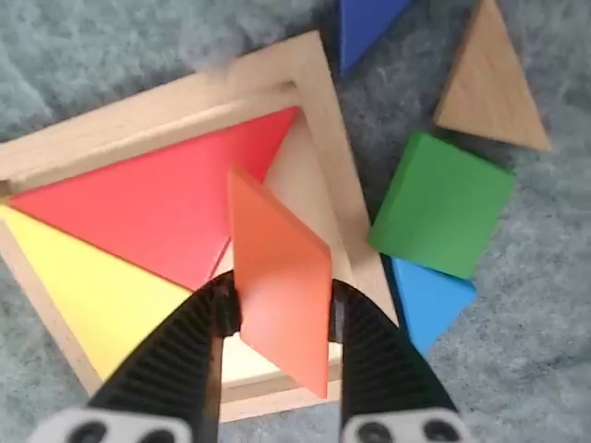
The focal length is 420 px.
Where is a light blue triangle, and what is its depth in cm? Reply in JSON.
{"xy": [429, 299], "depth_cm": 14.4}
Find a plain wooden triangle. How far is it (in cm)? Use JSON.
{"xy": [486, 93], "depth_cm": 11.7}
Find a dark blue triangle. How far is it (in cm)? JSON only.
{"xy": [370, 24], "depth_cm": 11.0}
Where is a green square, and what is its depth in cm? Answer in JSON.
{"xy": [443, 203], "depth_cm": 12.8}
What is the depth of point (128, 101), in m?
0.127
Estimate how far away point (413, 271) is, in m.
0.140
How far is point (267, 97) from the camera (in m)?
0.122
